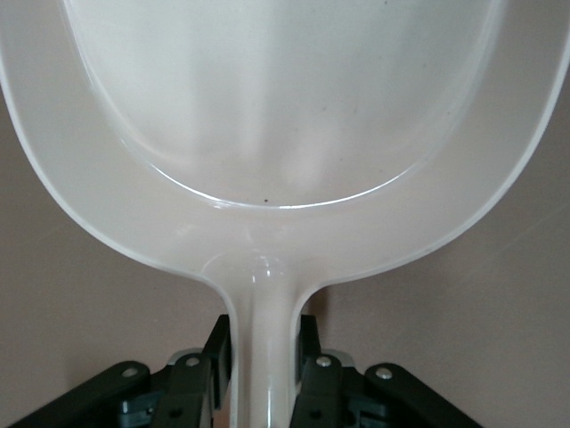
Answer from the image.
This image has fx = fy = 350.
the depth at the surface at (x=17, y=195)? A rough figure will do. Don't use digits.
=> Two hundred nine millimetres
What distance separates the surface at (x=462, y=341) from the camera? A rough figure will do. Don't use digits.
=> Two hundred nine millimetres
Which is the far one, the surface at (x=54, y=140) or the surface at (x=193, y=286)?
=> The surface at (x=193, y=286)
